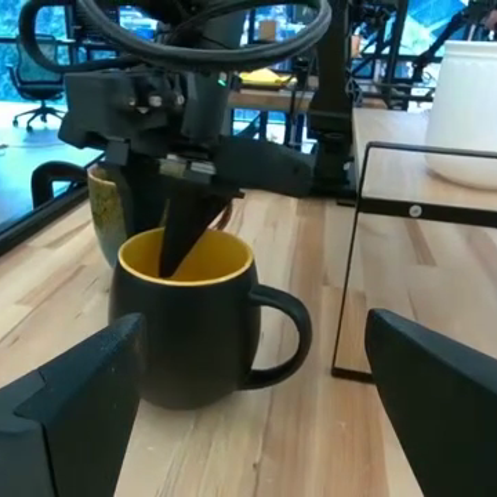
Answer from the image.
What depth would a depth sensor at the camera report for the black mug?
A) 128 mm B) 264 mm
Answer: B
If you want to line up with the black mug, is it a left or a right move?
A) left B) right
Answer: A
